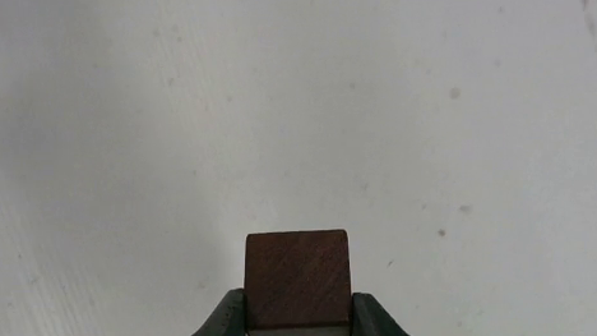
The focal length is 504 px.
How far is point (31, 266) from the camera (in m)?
0.313
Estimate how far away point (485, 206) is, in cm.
37.4
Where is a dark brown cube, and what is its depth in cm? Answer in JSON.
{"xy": [296, 279], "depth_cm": 13.8}
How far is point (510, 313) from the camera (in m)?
0.374
